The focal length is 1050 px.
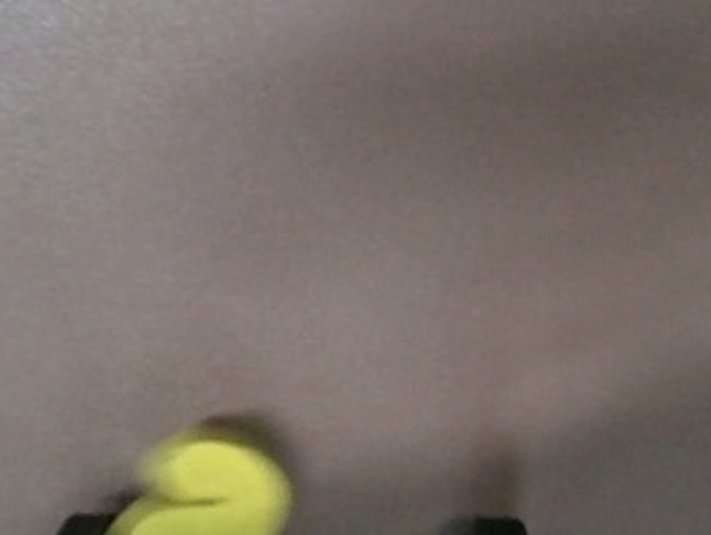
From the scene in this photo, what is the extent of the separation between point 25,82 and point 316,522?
7.8 centimetres

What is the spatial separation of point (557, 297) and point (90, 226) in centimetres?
6.9

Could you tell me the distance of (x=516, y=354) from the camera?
0.504ft

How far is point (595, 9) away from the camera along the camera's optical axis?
14.0cm

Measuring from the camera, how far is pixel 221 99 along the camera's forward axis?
148 mm

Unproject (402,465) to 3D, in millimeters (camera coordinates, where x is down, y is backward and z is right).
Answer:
(29, -160, 7)

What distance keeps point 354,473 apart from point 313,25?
0.067 meters

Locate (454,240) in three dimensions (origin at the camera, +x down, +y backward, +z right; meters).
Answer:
(-0.004, -0.150, 0.014)

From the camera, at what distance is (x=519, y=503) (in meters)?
0.160

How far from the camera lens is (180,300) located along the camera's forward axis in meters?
0.156

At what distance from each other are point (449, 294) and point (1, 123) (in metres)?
0.069

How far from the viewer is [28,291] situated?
0.517ft

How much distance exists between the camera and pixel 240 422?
16.0cm

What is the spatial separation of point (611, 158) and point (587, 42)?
1.7 cm

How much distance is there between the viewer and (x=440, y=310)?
0.153 meters

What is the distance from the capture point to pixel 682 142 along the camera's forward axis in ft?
0.472

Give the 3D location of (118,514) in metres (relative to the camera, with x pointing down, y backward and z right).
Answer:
(0.037, -0.163, -0.036)
